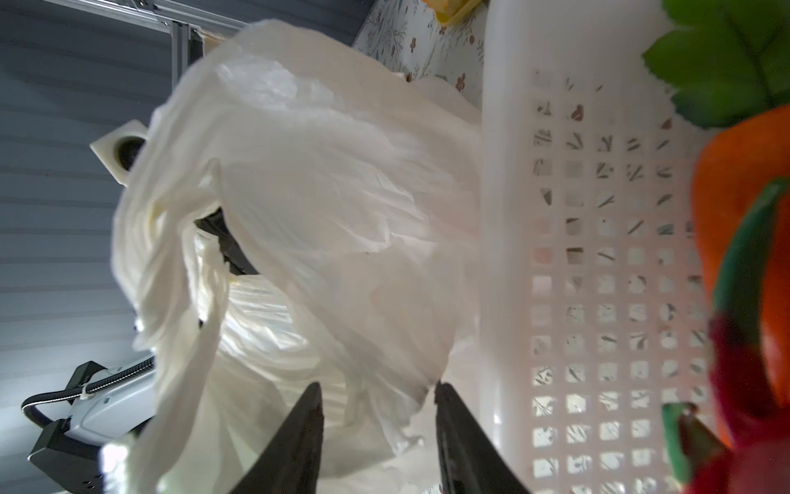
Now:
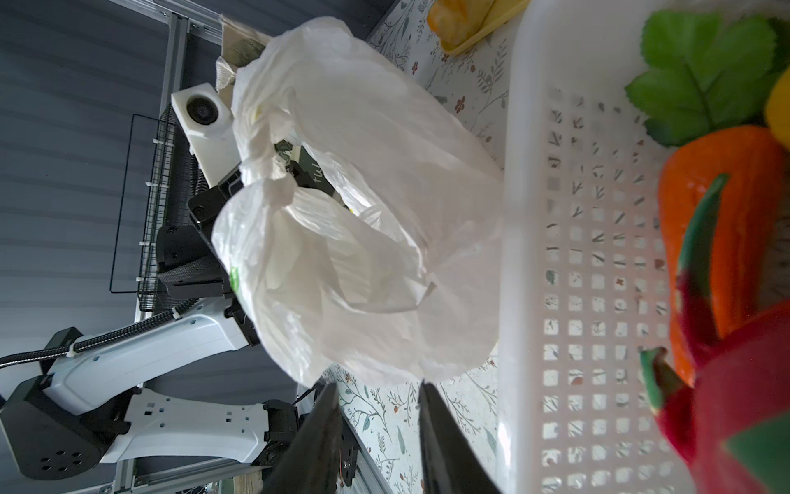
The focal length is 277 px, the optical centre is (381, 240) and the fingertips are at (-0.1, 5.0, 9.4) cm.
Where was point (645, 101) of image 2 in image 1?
[672, 69]
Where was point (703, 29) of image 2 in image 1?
out of view
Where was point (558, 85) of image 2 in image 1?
[544, 68]
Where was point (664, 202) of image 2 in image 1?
[698, 204]
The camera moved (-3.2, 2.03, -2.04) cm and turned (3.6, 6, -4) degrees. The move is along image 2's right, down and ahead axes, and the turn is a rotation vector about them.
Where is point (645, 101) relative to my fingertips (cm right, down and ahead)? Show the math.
Same point in image 1: (672, 69)
Lens distortion: small
Without the rotation = (672, 69) rotated by (-3.6, -6, 4) degrees = (618, 124)
Parallax in x = 618 − 645 = -27 px
Pixels from centre = 618 − 381 = 237 px
Depth = (focal length × move right − pixels from centre × move ahead) / parallax = (277 × (-3.2) − 237 × (-2.04)) / (-27) = (-886.4 − (-483.48)) / (-27) = -402.92 / (-27) = 14.9 cm
Right of the camera ≈ 14.3 cm
Down from the camera ≈ -7.0 cm
From the fingertips = (right, down, depth) − fingertips = (14.3, -7.0, 14.9) − (-0.1, 5.0, 9.4) = (14.4, -12.0, 5.5) cm
Is that point where the fingertips would close? no
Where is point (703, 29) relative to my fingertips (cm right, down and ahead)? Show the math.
Same point in image 1: out of view, so can't triangulate
Depth ≈ 11.5 cm
Right of the camera ≈ 13.5 cm
Down from the camera ≈ -8.2 cm
From the fingertips = (right, down, depth) − fingertips = (13.5, -8.2, 11.5) − (-0.1, 5.0, 9.4) = (13.6, -13.2, 2.1) cm
Is that point where the fingertips would close? no
